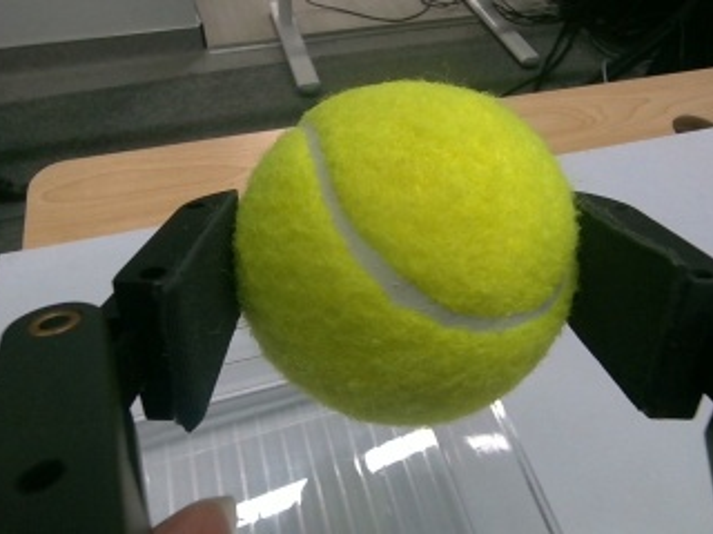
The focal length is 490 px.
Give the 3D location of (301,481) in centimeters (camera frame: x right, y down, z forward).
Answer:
(-2.4, 9.7, 21.9)

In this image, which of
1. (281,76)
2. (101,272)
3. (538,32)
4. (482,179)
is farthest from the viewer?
(538,32)

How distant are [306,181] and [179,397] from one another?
0.04 m

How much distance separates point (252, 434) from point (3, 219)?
120.2cm

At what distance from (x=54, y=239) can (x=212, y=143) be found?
0.13 m

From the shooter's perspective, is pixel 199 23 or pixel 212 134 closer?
pixel 212 134

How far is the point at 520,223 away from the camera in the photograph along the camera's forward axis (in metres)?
0.07

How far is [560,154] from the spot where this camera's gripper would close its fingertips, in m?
0.31

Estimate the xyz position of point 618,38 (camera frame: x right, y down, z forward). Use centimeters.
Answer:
(96.4, -84.1, 173.9)

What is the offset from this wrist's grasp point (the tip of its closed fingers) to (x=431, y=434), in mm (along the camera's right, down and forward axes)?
(29, 86, 126)

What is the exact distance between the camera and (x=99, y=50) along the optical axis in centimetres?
155.1

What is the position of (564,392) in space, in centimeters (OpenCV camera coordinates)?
(11.0, 6.6, 25.1)

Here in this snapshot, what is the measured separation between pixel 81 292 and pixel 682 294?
28.6 cm

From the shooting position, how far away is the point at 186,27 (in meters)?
1.58

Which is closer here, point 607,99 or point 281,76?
point 607,99

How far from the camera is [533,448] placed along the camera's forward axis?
0.23m

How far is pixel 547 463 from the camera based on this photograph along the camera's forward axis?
0.750 feet

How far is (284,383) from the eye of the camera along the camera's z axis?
9.64 inches

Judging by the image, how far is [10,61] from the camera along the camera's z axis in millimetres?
1490

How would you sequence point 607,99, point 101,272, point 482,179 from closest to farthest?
1. point 482,179
2. point 101,272
3. point 607,99

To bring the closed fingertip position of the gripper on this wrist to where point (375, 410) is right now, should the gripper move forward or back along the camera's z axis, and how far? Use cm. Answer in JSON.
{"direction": "back", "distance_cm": 3.3}

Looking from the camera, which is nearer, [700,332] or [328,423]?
[700,332]

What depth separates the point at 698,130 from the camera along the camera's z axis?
0.43 meters

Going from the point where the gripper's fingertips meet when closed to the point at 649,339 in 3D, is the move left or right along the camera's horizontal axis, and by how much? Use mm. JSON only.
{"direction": "right", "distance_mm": 41}

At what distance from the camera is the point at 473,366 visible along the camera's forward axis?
6.7 cm

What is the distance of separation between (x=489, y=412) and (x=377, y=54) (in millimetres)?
1642

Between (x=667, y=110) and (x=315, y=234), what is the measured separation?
1.668 feet
